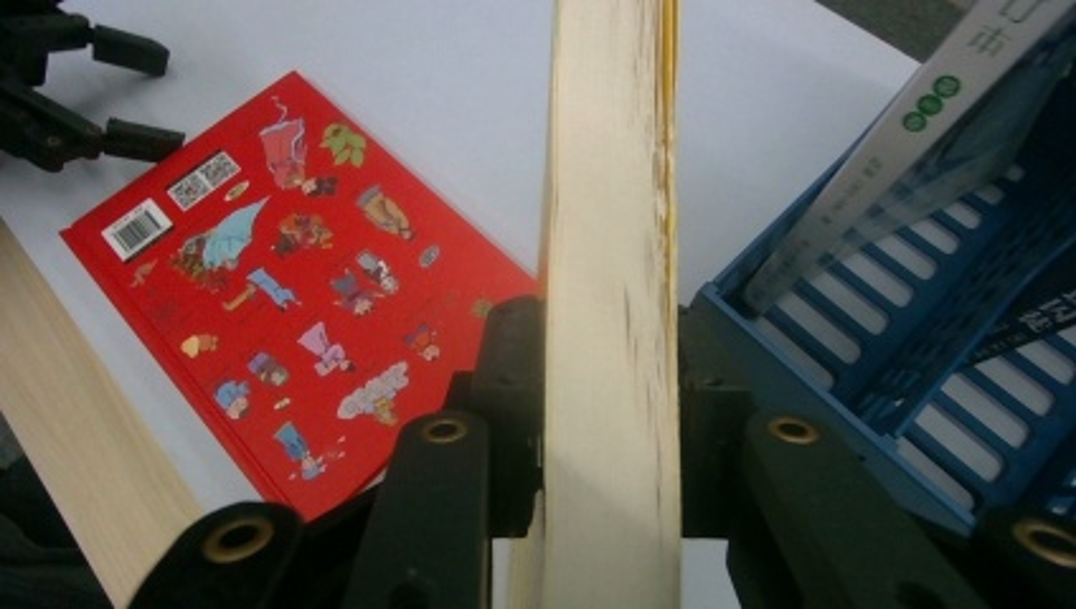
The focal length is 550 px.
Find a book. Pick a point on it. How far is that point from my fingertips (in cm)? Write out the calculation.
Where the fingertips would meet: at (580, 337), depth ~ 11.2 cm
Book: at (303, 282), depth ~ 31.0 cm
Forward = object depth - fingertip depth = 31.0 - 11.2 = 19.8 cm
Right of the fingertips ~ -14.1 cm
Down from the fingertips ~ -1.9 cm
Distance = sqrt(forward**2 + right**2 + down**2) = sqrt(19.8**2 + (-14.1)**2 + (-1.9)**2) = 24.4 cm
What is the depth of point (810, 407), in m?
0.21
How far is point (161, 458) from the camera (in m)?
0.30
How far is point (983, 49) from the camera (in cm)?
14.2
